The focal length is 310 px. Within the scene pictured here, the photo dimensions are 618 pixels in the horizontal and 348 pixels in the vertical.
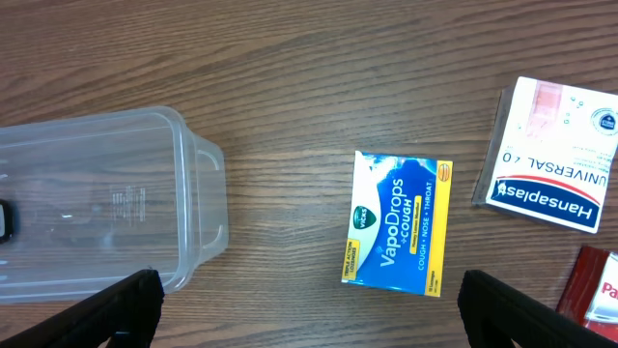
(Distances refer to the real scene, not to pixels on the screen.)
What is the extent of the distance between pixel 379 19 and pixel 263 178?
7.64 inches

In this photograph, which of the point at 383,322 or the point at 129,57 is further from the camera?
the point at 129,57

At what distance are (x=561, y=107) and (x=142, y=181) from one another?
389 mm

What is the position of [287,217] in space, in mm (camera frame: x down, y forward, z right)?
(44, 305, -18)

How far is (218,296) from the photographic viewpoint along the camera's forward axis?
309 mm

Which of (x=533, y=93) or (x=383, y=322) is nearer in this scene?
(x=533, y=93)

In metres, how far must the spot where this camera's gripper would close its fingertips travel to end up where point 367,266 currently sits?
0.177

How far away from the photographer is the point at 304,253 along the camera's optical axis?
299 millimetres

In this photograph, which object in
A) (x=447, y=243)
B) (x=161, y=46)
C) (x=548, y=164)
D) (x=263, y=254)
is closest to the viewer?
(x=548, y=164)

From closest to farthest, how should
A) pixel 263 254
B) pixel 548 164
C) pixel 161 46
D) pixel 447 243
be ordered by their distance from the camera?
pixel 548 164 < pixel 447 243 < pixel 263 254 < pixel 161 46

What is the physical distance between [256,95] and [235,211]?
12.0 centimetres

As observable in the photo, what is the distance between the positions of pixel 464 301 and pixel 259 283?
0.242m

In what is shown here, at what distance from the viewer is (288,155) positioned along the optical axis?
0.310 meters

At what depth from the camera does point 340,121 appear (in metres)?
0.305

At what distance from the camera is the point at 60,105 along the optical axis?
35.8cm

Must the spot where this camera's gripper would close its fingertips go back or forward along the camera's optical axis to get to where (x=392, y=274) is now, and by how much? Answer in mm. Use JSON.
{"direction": "forward", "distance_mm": 161}

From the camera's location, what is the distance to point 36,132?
26.3cm

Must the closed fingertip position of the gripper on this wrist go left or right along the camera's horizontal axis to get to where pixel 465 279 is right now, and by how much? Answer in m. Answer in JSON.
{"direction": "right", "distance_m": 0.047}

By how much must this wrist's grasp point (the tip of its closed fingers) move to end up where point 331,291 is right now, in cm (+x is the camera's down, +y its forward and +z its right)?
(7.6, 19.7, 2.4)

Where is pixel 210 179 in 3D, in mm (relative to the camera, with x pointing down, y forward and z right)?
(6, 283, -86)

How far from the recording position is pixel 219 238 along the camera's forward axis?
284 mm

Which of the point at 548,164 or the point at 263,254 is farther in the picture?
the point at 263,254

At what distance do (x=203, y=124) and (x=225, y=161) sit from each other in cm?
4.8

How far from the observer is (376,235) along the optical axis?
0.855ft

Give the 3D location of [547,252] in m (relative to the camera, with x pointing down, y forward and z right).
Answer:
(0.069, 0.267, 0.208)

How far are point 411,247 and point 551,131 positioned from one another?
141 mm

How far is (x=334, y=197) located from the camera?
0.982 feet
